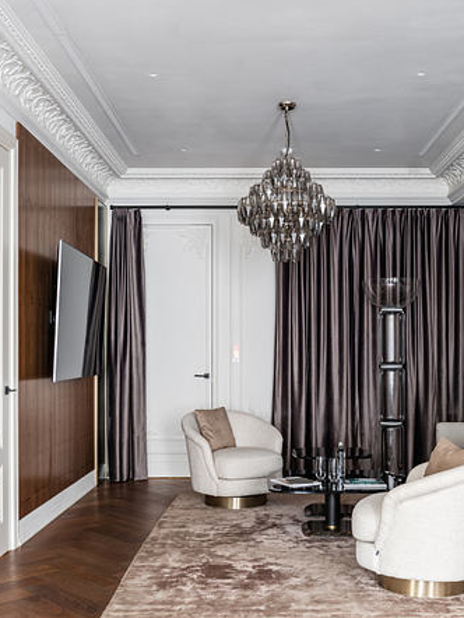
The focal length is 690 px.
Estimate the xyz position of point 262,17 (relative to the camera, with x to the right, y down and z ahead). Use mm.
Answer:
(157, -1504, 3662)

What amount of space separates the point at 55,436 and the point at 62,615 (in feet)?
7.01

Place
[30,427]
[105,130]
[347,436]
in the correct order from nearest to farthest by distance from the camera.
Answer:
[30,427] → [105,130] → [347,436]

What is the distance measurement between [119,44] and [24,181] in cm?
108

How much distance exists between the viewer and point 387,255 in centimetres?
665

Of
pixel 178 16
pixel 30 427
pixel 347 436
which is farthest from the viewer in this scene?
pixel 347 436

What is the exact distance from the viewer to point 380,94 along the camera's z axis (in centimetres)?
474

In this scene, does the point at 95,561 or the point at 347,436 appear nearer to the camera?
the point at 95,561

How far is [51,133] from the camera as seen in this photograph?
4.98 metres

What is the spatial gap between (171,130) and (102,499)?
305cm

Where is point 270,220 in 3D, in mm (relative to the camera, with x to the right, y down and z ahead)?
(266, -607, 4771)

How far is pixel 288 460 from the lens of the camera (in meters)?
6.51

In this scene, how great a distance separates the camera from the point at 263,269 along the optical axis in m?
6.80

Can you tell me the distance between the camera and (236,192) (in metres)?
6.69

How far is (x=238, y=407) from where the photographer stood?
670 centimetres

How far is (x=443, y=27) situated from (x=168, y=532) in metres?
3.49

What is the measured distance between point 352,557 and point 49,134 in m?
3.48

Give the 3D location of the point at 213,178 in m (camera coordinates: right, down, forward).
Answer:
(-0.18, -1.24, 6.65)

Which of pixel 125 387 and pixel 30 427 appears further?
pixel 125 387

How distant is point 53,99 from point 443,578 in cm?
374

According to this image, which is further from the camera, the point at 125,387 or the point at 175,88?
the point at 125,387

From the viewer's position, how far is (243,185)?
21.9 ft

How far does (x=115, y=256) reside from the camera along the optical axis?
672cm
